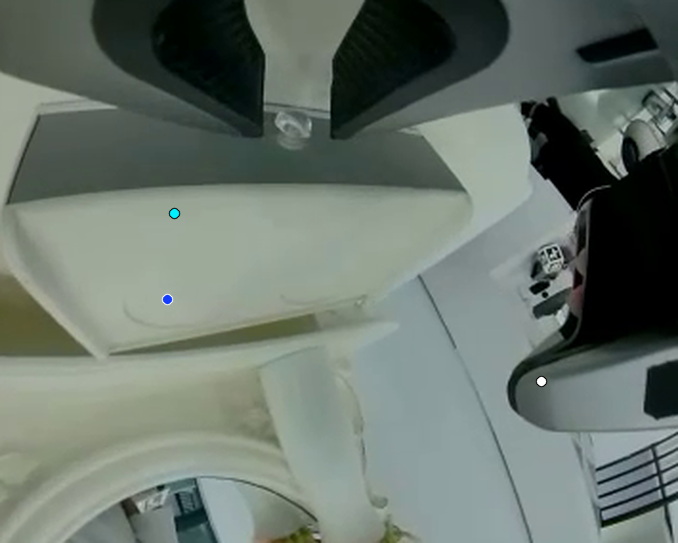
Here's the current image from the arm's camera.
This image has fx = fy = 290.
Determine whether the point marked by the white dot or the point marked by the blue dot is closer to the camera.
the point marked by the white dot
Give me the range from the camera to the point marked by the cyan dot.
0.094 m
